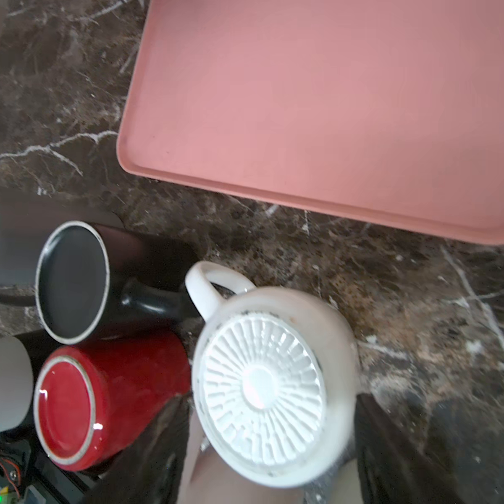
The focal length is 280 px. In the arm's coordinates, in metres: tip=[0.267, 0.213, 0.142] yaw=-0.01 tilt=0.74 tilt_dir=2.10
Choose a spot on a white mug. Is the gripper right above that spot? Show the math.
White mug: pixel (274, 366)
Spot straight below the gripper: (305, 377)
Gap right in the image ≈ -0.017 m
Gap up in the image ≈ 0.003 m
Image right, in the arm's axes = (cos(yaw), sin(yaw)) = (cos(-0.01), sin(-0.01)) = (1.000, -0.010)
Image up, in the arm's axes = (-sin(yaw), cos(yaw)) = (0.010, 1.000)
Move = gap right × image right + gap up × image up = -0.017 × (1.000, -0.010) + 0.003 × (0.010, 1.000) = (-0.017, 0.003) m
Target = tip + move = (0.267, 0.213) + (-0.017, 0.003) = (0.250, 0.216) m
Length of the move = √((-0.017)² + 0.003²) = 0.017 m
Lined up (within 0.02 m)? 0.017 < 0.02, so yes
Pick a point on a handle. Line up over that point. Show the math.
Handle: pixel (207, 274)
Spot straight below the gripper: (305, 377)
Gap right in the image ≈ -0.077 m
Gap up in the image ≈ 0.048 m
Image right, in the arm's axes = (cos(yaw), sin(yaw)) = (cos(-0.01), sin(-0.01)) = (1.000, -0.010)
Image up, in the arm's axes = (-sin(yaw), cos(yaw)) = (0.010, 1.000)
Move = gap right × image right + gap up × image up = -0.077 × (1.000, -0.010) + 0.048 × (0.010, 1.000) = (-0.077, 0.049) m
Target = tip + move = (0.267, 0.213) + (-0.077, 0.049) = (0.190, 0.262) m
Length of the move = √((-0.077)² + 0.049²) = 0.091 m
Lined up to begin with (within 0.02 m)? 0.091 ≥ 0.02, so no
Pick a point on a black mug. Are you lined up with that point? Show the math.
Black mug: pixel (109, 274)
Spot straight below the gripper: (305, 377)
Gap right in the image ≈ -0.126 m
Gap up in the image ≈ 0.048 m
Image right, in the arm's axes = (cos(yaw), sin(yaw)) = (cos(-0.01), sin(-0.01)) = (1.000, -0.010)
Image up, in the arm's axes = (-sin(yaw), cos(yaw)) = (0.010, 1.000)
Move = gap right × image right + gap up × image up = -0.126 × (1.000, -0.010) + 0.048 × (0.010, 1.000) = (-0.126, 0.049) m
Target = tip + move = (0.267, 0.213) + (-0.126, 0.049) = (0.141, 0.262) m
Length of the move = √((-0.126)² + 0.049²) = 0.135 m
Lined up (within 0.02 m)? 0.135 ≥ 0.02, so no
